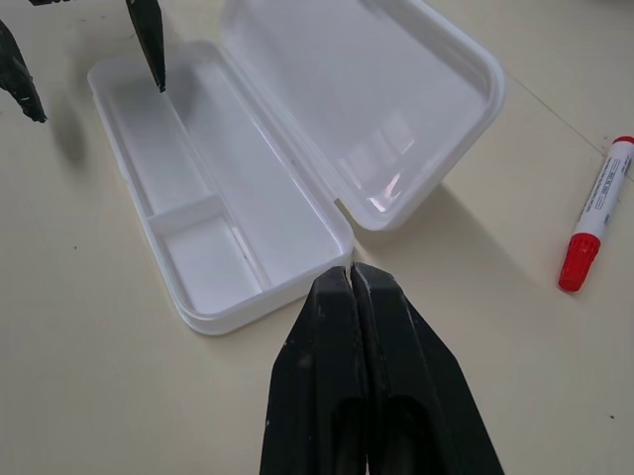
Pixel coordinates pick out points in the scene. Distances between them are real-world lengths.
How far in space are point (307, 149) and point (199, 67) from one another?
10.4cm

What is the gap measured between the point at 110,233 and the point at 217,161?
67mm

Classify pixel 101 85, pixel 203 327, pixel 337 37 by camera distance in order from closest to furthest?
pixel 203 327
pixel 337 37
pixel 101 85

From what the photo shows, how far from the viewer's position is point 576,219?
0.727 ft

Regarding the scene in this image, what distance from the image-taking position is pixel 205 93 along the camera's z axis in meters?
0.246

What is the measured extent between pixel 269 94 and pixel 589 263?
0.204 metres

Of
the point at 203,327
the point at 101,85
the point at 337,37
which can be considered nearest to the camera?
the point at 203,327

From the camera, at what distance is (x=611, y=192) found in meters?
0.224

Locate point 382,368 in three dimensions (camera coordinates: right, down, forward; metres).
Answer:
(0.011, 0.021, 0.062)

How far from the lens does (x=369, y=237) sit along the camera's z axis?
0.198 m

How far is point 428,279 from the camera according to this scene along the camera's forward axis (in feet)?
0.617

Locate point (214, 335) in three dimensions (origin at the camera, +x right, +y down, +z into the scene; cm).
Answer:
(-4.1, 4.1, 16.4)

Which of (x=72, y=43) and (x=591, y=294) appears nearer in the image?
(x=591, y=294)

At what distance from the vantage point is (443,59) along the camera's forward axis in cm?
15.7

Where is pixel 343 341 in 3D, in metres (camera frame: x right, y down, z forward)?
(0.005, 0.018, 0.067)

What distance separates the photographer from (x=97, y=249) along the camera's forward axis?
18.2 cm

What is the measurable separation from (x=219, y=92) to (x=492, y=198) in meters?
0.179

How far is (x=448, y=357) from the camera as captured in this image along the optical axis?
66 millimetres

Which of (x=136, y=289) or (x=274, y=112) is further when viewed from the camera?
(x=274, y=112)

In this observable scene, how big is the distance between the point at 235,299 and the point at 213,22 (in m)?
0.239

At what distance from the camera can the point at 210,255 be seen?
0.599 feet

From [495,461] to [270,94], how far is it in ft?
0.764

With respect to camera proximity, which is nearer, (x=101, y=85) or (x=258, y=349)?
(x=258, y=349)
